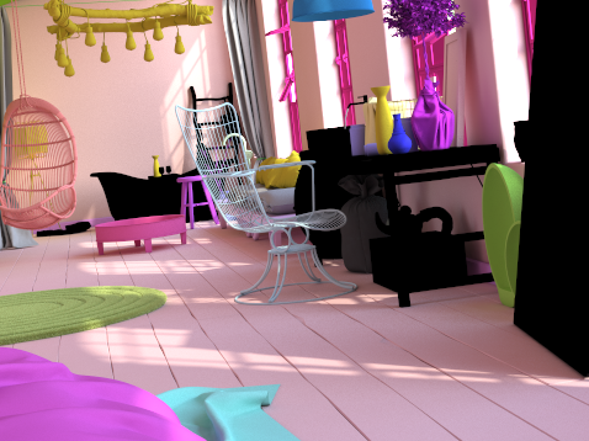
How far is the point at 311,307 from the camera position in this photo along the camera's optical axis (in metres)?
6.21

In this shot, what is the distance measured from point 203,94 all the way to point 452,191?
8.41m

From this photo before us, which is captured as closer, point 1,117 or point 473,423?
point 473,423

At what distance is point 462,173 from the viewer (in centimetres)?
596

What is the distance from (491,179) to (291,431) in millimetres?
2387

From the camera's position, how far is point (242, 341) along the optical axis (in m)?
5.40

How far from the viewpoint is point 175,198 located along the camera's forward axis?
1358cm

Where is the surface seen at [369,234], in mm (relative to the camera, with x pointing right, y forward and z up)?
(498, 7311, -92)

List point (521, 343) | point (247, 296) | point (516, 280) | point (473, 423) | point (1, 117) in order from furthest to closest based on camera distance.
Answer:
1. point (1, 117)
2. point (247, 296)
3. point (516, 280)
4. point (521, 343)
5. point (473, 423)

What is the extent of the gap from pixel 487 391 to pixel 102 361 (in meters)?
2.08

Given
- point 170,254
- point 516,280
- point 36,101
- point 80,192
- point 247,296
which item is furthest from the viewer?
point 80,192

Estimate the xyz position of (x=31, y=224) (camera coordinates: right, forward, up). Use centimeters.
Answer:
(-256, 1070, -4)

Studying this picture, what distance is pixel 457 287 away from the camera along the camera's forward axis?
635 centimetres

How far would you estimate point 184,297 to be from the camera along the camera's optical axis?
714 cm

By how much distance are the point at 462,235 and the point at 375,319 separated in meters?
0.74

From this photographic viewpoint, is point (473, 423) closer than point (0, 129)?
Yes

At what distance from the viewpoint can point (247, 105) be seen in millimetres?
13009

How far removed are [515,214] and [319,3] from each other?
2.00 m

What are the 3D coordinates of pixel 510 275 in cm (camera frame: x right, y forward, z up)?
(106, 536, -27)

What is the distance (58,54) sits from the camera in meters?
10.8

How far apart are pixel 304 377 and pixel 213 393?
59cm

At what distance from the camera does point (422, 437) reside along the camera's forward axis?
348cm

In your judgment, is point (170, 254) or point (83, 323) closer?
point (83, 323)
